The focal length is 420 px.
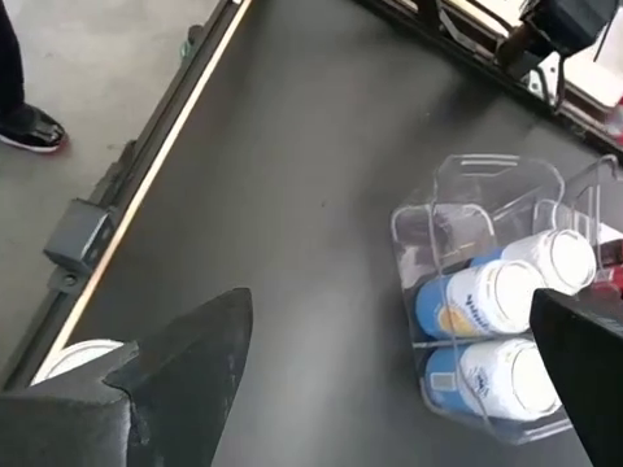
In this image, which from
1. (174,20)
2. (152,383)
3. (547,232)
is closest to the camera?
(152,383)

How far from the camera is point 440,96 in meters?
0.563

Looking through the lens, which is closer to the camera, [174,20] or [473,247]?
[473,247]

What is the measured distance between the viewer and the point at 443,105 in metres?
0.560

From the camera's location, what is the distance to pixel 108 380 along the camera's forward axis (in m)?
0.064

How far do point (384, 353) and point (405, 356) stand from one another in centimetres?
2.4

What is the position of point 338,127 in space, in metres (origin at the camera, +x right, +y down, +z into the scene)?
(0.032, -0.123, 0.490)

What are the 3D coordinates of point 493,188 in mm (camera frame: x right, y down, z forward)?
(214, -53, 477)

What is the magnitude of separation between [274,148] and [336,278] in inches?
6.02

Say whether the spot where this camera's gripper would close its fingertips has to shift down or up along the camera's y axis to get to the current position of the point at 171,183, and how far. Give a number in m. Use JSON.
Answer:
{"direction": "up", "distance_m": 0.066}

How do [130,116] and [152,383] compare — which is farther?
[130,116]

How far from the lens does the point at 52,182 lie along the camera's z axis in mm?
1154

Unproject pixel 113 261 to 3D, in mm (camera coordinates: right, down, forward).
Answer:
(-167, 24, 372)

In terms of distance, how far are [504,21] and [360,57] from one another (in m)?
0.258

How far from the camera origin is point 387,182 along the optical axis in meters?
0.491

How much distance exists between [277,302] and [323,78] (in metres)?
0.275

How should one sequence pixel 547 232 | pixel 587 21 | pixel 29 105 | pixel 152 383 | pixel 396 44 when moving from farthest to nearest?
1. pixel 29 105
2. pixel 396 44
3. pixel 587 21
4. pixel 547 232
5. pixel 152 383

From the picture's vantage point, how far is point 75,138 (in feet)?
3.947

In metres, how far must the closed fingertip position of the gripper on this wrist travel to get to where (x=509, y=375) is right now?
0.274

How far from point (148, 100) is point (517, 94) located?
3.484ft

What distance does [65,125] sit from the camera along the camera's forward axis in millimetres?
1205

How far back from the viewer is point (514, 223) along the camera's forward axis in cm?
50.3

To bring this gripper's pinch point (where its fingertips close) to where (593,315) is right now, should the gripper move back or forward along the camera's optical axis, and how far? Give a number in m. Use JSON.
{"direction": "back", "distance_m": 0.028}

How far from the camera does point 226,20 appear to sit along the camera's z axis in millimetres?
479

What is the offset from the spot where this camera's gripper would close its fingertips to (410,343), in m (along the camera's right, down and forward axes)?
(0.086, 0.098, 0.333)

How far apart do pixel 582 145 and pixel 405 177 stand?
14.12 inches

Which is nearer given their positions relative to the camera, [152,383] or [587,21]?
[152,383]
